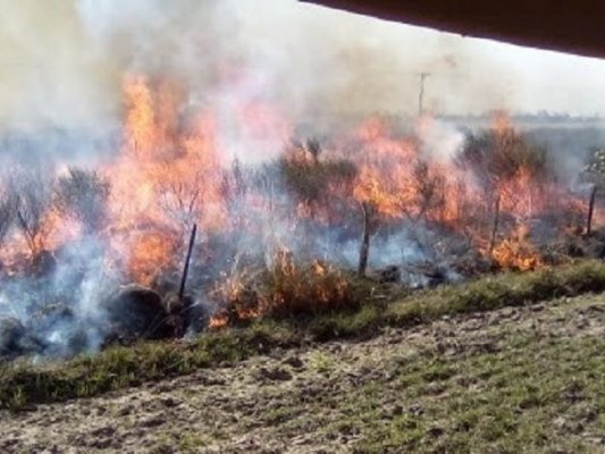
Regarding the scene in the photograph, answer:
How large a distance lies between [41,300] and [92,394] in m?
3.66

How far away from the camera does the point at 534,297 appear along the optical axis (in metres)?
11.5

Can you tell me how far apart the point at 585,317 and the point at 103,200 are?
8.34 m

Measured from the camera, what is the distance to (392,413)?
7.04 m

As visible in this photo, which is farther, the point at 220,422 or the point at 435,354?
the point at 435,354

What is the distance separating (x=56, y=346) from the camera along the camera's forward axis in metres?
9.63

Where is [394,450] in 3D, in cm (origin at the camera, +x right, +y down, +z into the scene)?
(68, 164, 624)

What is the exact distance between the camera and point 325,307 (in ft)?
35.2

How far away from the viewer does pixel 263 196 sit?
1593cm

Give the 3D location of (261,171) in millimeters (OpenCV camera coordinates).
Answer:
(-804, -1083, 16681)

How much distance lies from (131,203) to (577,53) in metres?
14.6

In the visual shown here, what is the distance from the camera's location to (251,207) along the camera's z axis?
15492 mm

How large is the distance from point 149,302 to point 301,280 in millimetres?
1920

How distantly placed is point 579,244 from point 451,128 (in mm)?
10359

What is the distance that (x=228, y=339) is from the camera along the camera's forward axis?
31.0ft

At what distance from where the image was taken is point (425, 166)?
18.3 metres

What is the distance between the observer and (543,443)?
6168mm

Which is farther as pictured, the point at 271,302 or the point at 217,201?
the point at 217,201

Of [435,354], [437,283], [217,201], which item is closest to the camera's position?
[435,354]

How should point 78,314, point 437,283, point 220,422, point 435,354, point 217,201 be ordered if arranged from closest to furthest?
point 220,422 → point 435,354 → point 78,314 → point 437,283 → point 217,201

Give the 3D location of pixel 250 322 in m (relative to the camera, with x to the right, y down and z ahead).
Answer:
(-0.64, 1.17, 10.36)

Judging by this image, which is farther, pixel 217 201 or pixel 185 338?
pixel 217 201

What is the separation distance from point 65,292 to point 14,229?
249 cm
